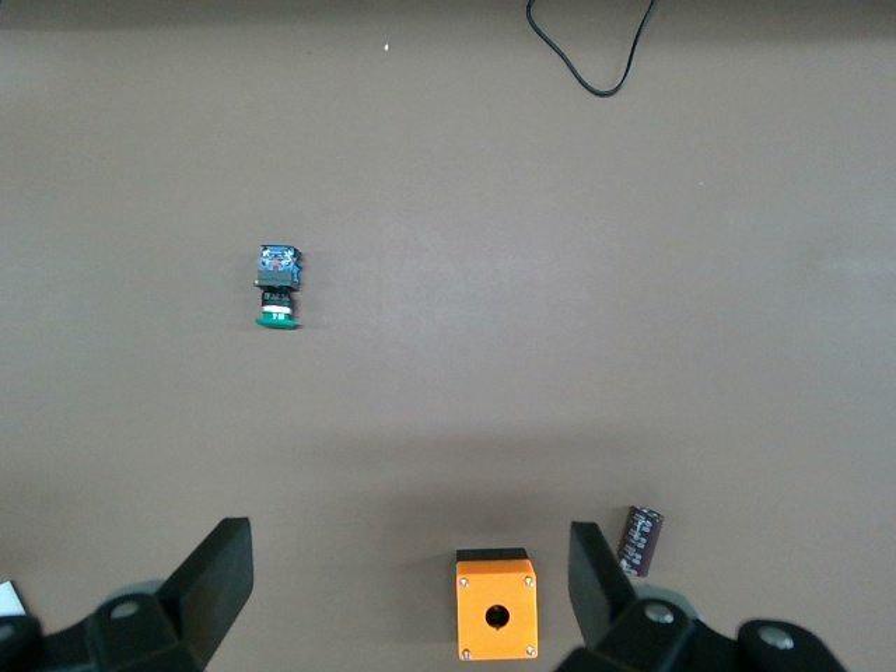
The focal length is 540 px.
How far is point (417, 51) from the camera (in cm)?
55.4
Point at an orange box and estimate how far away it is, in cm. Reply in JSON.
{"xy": [496, 605], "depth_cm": 49.4}
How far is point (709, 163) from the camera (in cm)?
55.4
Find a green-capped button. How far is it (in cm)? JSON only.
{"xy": [277, 289], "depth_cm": 52.9}
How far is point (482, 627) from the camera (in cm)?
49.0
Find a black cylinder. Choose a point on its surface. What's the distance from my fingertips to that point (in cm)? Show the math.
Where the fingertips would meet: at (415, 535), depth ≈ 16.4 cm
Black cylinder: at (640, 541), depth ≈ 52.6 cm
Ahead = object depth - fingertip depth = 52.6 - 16.4 = 36.2 cm
Right of the fingertips ≈ 19.5 cm
Down from the fingertips ≈ 13.8 cm
Total distance = √(ahead² + right² + down²) = √(36.2² + 19.5² + 13.8²) = 43.4 cm
